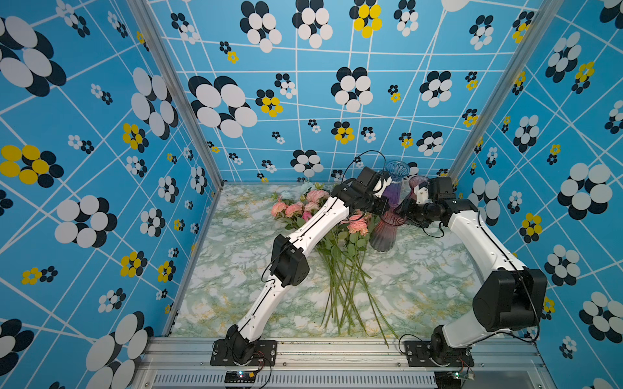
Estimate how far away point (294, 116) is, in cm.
98.9
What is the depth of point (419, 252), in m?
0.984
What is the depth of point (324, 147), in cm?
111.7
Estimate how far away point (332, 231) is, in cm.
96.5
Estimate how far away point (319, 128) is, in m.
1.039
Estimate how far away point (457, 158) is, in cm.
113.3
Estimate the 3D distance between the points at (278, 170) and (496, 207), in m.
0.958
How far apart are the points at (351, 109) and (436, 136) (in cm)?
40.8
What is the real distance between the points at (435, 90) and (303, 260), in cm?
81.3
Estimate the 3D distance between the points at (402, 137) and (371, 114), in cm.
18.7
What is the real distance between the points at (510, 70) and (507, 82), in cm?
3.9
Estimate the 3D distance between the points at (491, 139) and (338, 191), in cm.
73.7
